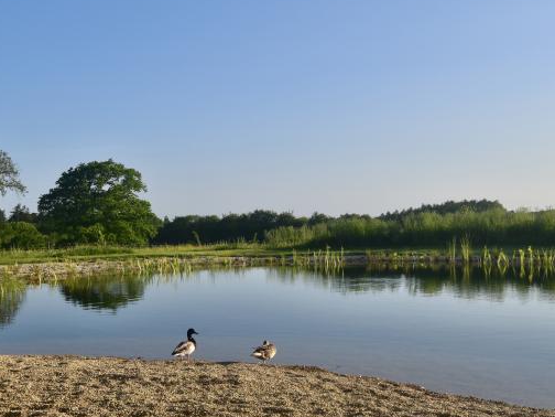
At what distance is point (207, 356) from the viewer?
1207cm

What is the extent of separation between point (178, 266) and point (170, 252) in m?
9.77

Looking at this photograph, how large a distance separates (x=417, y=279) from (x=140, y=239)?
111 feet

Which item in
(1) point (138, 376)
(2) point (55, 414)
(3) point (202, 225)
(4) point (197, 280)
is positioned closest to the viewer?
(2) point (55, 414)

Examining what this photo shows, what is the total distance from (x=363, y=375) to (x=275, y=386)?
77.5 inches

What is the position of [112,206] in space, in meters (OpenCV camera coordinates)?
(-13.48, -0.13, 55.65)

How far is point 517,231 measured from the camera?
40892 mm

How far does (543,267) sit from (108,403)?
26396 millimetres

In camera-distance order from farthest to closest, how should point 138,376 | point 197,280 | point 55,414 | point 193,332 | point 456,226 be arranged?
point 456,226, point 197,280, point 193,332, point 138,376, point 55,414

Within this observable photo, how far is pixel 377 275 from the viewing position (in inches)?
1124

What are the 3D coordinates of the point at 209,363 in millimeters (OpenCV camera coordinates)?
(-1096, 2513, 10949)

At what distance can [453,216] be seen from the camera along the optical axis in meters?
45.2

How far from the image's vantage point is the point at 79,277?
1191 inches

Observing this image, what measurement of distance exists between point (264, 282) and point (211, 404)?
18.8m

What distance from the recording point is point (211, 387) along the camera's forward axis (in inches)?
340

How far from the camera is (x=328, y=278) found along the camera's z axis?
27811mm

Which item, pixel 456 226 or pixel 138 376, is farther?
pixel 456 226

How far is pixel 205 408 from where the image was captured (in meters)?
7.41

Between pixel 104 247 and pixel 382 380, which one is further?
pixel 104 247

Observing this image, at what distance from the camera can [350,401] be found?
8.00 metres

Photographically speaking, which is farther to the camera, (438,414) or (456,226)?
(456,226)

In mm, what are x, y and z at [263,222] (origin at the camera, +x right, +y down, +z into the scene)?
(-1445, 1465, 71333)

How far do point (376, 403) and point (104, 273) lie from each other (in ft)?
86.6
